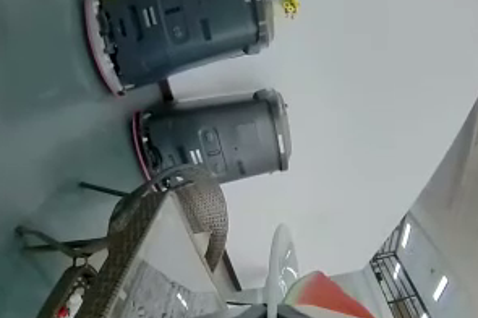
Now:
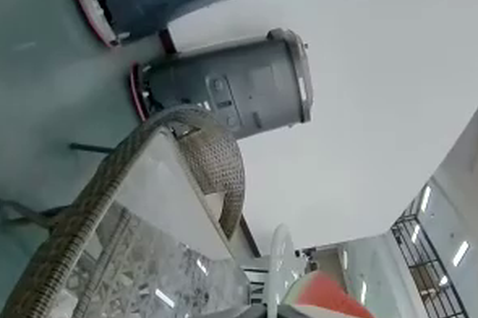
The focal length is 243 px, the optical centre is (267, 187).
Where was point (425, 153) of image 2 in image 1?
[397, 195]
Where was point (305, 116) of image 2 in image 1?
[283, 165]
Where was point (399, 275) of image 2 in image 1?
[378, 309]
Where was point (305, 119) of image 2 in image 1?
[283, 168]
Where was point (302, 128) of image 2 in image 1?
[281, 175]
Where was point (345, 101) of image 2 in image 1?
[323, 148]
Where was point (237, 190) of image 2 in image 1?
[221, 231]
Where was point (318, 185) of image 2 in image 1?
[297, 224]
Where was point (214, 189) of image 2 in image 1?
[202, 229]
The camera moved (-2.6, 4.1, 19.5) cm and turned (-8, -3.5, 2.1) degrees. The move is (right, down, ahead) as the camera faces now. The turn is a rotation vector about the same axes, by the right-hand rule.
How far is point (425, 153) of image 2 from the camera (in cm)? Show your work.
In image 1: (397, 195)
Lens distortion: too large to triangulate
Depth by eye ≈ 236.6 cm
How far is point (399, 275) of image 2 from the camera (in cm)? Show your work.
In image 1: (378, 309)
Lens distortion: too large to triangulate
Depth by eye ≈ 421.1 cm
